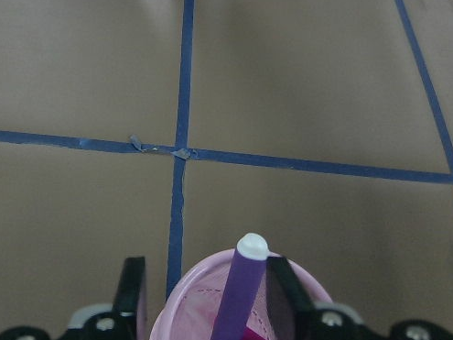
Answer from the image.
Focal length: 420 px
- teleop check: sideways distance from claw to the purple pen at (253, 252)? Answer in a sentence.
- I need to move sideways to line up with the purple pen, and the move is 2.4 cm right.
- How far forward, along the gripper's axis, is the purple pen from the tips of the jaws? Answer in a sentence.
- The fingertips would come level with the purple pen after a forward move of 3.4 cm.
